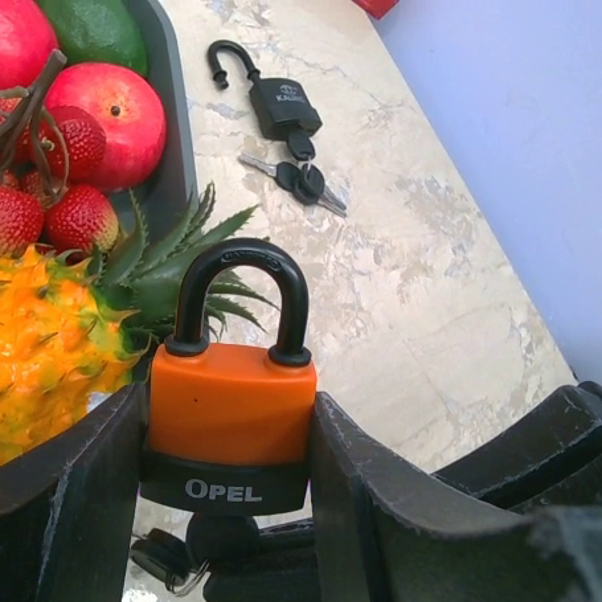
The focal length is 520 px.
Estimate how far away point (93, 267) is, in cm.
24.9
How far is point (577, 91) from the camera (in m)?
0.536
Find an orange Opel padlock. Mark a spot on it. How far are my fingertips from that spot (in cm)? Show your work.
Where the fingertips would meet: at (225, 407), depth: about 14.8 cm
Orange Opel padlock: at (233, 404), depth: about 12.6 cm
Ahead = object depth - fingertip depth = 12.6 - 14.8 = -2.2 cm
Right of the fingertips: about 0.3 cm
Down from the fingertips: about -0.4 cm
Total distance = sqrt(ahead^2 + right^2 + down^2) = sqrt((-2.2)^2 + 0.3^2 + (-0.4)^2) = 2.3 cm
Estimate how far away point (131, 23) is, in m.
0.342
